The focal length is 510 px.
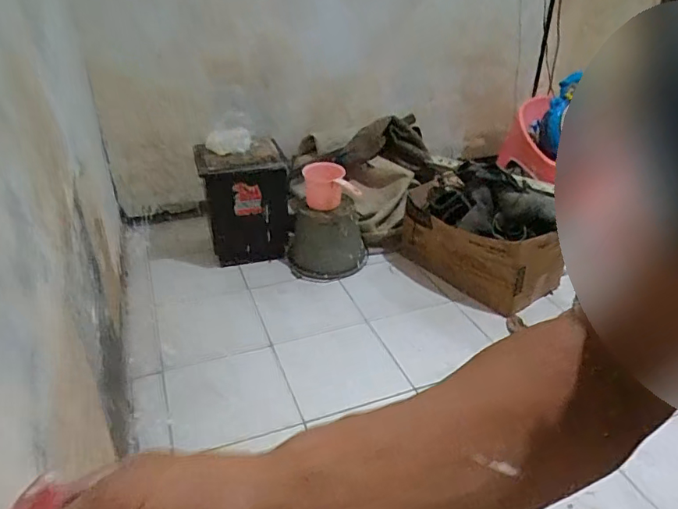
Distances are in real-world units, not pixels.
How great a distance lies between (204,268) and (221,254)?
0.160 meters

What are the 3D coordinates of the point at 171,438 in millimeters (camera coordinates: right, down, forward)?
(-387, 424, 1169)

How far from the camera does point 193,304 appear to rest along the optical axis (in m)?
1.463

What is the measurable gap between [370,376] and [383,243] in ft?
1.769

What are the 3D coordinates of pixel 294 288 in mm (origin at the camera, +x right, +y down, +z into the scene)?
(-139, 106, 1585)

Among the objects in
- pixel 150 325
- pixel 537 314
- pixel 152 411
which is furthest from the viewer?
pixel 537 314

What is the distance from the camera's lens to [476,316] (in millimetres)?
1514

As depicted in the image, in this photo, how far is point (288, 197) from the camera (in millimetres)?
1726

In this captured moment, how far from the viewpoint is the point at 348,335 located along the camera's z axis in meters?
1.440

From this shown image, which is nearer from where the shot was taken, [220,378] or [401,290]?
[220,378]

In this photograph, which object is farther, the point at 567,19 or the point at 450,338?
the point at 567,19

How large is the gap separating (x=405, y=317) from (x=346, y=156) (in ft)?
1.923

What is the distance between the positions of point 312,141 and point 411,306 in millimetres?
892

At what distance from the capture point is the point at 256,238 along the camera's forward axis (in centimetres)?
178.7

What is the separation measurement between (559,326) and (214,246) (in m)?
1.532

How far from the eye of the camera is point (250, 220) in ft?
5.653

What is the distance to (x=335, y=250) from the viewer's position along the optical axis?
1655 mm

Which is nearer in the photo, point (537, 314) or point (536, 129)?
point (537, 314)

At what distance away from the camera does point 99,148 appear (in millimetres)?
1618

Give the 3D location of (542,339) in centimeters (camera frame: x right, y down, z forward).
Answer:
(12.7, 5.3, 31.6)

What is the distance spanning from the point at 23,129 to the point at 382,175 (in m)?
1.237

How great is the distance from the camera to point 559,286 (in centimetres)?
161.0

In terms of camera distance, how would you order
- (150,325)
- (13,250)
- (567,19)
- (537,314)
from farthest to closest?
(567,19) → (537,314) → (150,325) → (13,250)
